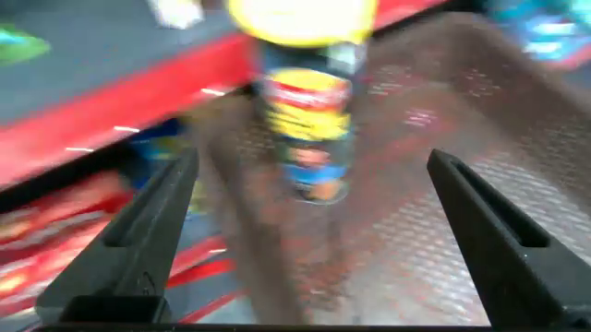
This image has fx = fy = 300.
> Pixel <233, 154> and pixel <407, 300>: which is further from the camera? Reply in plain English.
Pixel <233, 154> is the more distant one.
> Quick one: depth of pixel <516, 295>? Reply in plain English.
About 7.0 centimeters.
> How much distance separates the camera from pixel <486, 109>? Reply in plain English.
About 33.9 centimeters.
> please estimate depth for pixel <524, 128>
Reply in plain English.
I'd estimate 31.3 centimeters.
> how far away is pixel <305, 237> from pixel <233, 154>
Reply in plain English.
Close to 11.0 centimeters.
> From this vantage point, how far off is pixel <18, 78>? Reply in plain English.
About 24.9 centimeters from the camera.
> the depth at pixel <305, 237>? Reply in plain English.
Depth: 29.5 centimeters.
